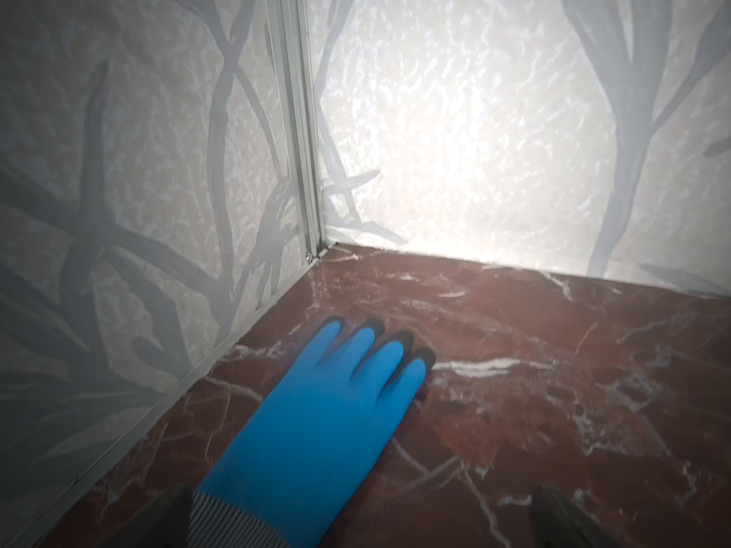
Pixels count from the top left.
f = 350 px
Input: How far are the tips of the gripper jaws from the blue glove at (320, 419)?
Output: ~0.145 metres
